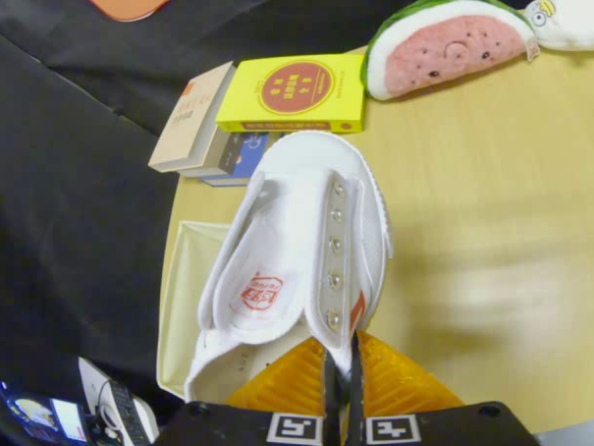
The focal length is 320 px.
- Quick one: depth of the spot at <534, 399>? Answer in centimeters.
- Estimated at 22.3 centimeters.
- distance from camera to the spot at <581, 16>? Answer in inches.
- The spot at <581, 16> sits about 8.3 inches away.
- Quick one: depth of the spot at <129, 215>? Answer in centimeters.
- The depth is 92.6 centimeters.
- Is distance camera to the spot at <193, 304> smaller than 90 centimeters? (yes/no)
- Yes
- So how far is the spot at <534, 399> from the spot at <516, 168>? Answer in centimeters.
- Around 34.3 centimeters, point to point.
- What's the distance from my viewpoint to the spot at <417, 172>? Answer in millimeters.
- The spot at <417, 172> sits about 420 millimeters away.
